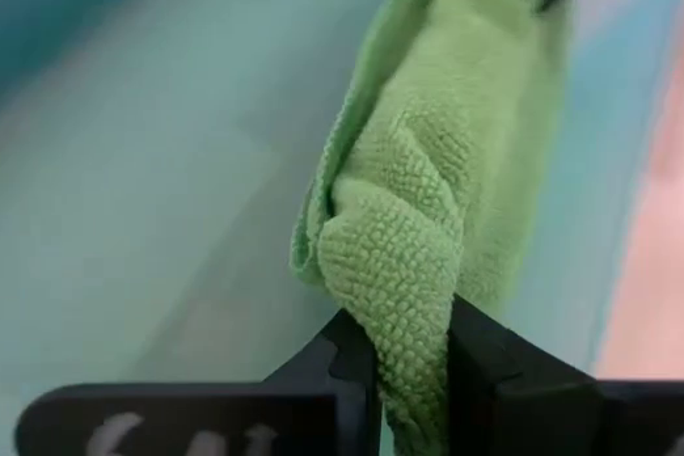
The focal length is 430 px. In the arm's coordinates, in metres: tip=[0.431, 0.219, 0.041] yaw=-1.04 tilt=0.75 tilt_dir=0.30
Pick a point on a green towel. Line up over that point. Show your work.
Green towel: pixel (440, 181)
Spot straight below the gripper: (398, 298)
Offset right in the image ≈ 0.003 m
Offset up in the image ≈ 0.021 m
Image right, in the arm's axes = (cos(yaw), sin(yaw)) = (cos(-1.04), sin(-1.04)) = (0.506, -0.862)
Image up, in the arm's axes = (-sin(yaw), cos(yaw)) = (0.862, 0.506)
Move = offset right · image right + offset up · image up = 0.003 · (0.506, -0.862) + 0.021 · (0.862, 0.506) = (0.020, 0.008) m
Goal = tip + move = (0.431, 0.219) + (0.020, 0.008) = (0.451, 0.227) m
Distance to move = √(0.020² + 0.008²) = 0.022 m
Already lined up (within 0.02 m)? 0.022 ≥ 0.02, so no
